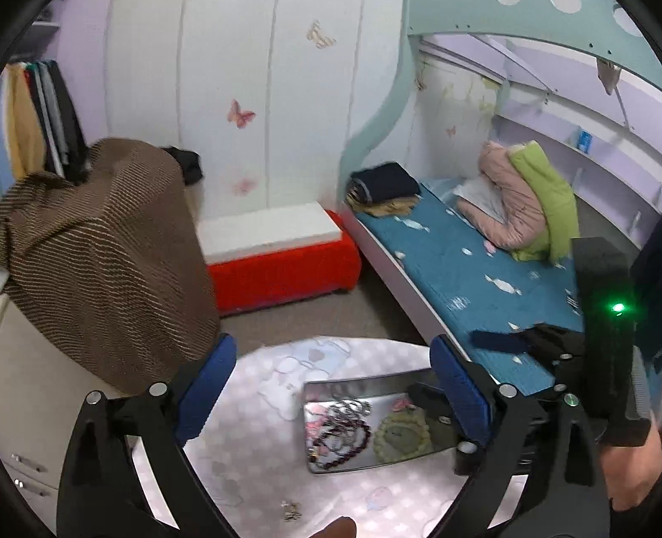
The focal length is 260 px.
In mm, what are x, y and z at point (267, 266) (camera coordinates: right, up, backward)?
(-265, 9, -1053)

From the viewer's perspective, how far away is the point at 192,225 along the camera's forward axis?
2.638 feet

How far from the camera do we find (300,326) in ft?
3.924

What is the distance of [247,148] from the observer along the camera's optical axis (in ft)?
3.388

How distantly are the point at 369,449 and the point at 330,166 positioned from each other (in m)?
1.240

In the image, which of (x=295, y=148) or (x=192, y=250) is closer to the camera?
(x=192, y=250)

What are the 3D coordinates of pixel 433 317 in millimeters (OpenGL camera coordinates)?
(338, -160, -797)

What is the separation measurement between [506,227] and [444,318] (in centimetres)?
64.1

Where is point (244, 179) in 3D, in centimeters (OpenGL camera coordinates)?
(-41.1, 42.1, -112.1)

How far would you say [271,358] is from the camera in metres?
0.321

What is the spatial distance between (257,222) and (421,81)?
1.144 meters

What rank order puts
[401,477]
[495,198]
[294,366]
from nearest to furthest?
[401,477]
[294,366]
[495,198]

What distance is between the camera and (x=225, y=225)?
112.5 centimetres

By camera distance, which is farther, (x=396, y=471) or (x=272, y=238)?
(x=272, y=238)

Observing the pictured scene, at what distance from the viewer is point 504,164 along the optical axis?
968mm

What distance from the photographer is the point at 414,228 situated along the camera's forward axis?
112.5 centimetres

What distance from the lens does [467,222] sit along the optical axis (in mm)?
1226

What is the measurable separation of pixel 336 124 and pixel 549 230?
3.741 ft

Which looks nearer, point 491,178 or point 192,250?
point 192,250

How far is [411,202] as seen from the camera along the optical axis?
121.1 cm

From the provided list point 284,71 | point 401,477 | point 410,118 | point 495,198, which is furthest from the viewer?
point 410,118

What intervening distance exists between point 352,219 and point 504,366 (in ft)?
3.093

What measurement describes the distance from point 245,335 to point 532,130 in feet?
6.732
